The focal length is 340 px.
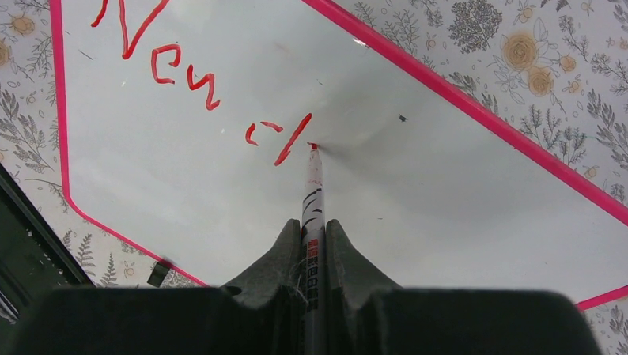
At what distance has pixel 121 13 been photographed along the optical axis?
0.181 m

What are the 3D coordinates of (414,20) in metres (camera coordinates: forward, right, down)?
(0.368, 0.108, -0.168)

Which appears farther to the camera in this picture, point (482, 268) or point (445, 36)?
point (445, 36)

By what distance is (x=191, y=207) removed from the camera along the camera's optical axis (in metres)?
0.262

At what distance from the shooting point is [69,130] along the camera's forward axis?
0.805 ft

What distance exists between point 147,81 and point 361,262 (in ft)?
0.575

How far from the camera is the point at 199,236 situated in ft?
0.930

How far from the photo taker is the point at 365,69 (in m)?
0.162

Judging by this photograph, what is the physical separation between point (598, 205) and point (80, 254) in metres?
0.432

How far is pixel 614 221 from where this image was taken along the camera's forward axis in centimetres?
17.1

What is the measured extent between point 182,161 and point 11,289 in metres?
0.279

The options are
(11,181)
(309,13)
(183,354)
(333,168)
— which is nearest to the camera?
(183,354)

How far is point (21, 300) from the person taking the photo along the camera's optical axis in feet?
1.144

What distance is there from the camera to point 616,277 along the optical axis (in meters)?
0.186

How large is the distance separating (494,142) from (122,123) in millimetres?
226

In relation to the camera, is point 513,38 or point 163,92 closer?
point 163,92

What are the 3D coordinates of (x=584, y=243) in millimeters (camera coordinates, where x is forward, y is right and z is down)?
(181, 146, 36)

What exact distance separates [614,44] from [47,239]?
0.652 metres

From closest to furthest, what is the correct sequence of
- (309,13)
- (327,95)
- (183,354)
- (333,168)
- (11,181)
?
(183,354)
(309,13)
(327,95)
(333,168)
(11,181)

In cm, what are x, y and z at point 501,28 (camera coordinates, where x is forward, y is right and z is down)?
(37.4, 20.6, -16.4)

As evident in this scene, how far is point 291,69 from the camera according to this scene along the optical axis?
173 mm

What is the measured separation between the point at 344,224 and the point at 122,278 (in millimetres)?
267

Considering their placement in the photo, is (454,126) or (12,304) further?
(12,304)
